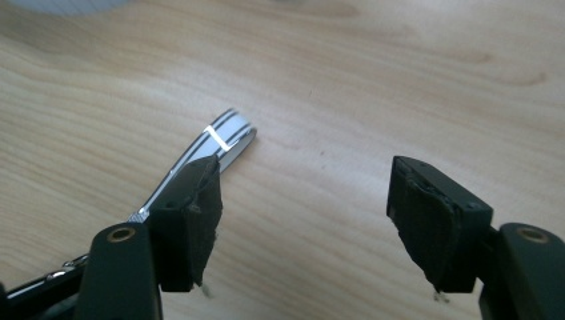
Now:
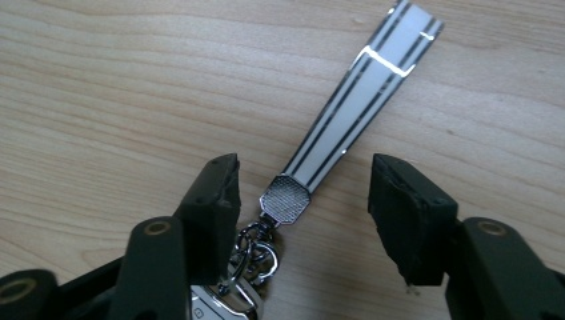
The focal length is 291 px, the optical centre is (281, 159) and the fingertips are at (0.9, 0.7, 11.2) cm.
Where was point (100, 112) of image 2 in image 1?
[16, 148]
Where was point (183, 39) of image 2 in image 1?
[95, 107]
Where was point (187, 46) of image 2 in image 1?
[97, 112]
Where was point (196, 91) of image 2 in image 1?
[96, 145]
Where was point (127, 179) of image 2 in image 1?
[21, 202]
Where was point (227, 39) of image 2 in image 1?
[126, 112]
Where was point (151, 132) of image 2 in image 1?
[53, 169]
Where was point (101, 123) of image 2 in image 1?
[14, 156]
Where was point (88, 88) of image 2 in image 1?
[12, 128]
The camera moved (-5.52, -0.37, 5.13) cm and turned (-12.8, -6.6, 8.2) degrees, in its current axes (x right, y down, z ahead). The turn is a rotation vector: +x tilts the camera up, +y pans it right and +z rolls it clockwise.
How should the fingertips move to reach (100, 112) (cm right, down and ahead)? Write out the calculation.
Same point in image 1: (16, 148)
Lens distortion: small
Without the rotation = (16, 148) rotated by (12.8, 6.6, -8.2) degrees = (64, 119)
Parallax in x = 64 − 100 = -36 px
Pixels from centre = 64 − 281 = -217 px
Depth = (focal length × move right − pixels from centre × move ahead) / parallax = (291 × (-5.52) − (-217) × 5.13) / (-36) = (-1606.32 − (-1113.21)) / (-36) = -493.11 / (-36) = 13.7 cm
Right of the camera = (x − centre x) × depth / focal length = (100 − 281) × 13.7 / 291 = -8.5 cm
Down from the camera = (y − centre y) × depth / focal length = (112 − 159) × 13.7 / 291 = -2.2 cm
Offset = (right, down, depth) − fingertips = (-8.5, -2.2, 13.7) − (0.9, 0.7, 11.2) = (-9.4, -2.9, 2.5) cm
Would closing now pinch that exact spot? no
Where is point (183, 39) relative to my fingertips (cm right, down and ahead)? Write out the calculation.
Same point in image 1: (95, 107)
Lens distortion: small
Without the rotation = (95, 107) rotated by (12.8, 6.6, -8.2) degrees = (121, 67)
Parallax in x = 121 − 183 = -62 px
Pixels from centre = 121 − 281 = -160 px
Depth = (focal length × move right − pixels from centre × move ahead) / parallax = (291 × (-5.52) − (-160) × 5.13) / (-62) = (-1606.32 − (-820.8)) / (-62) = -785.52 / (-62) = 12.7 cm
Right of the camera = (x − centre x) × depth / focal length = (183 − 281) × 12.7 / 291 = -4.3 cm
Down from the camera = (y − centre y) × depth / focal length = (39 − 159) × 12.7 / 291 = -5.2 cm
Offset = (right, down, depth) − fingertips = (-4.3, -5.2, 12.7) − (0.9, 0.7, 11.2) = (-5.2, -5.9, 1.5) cm
Would closing now pinch that exact spot? no
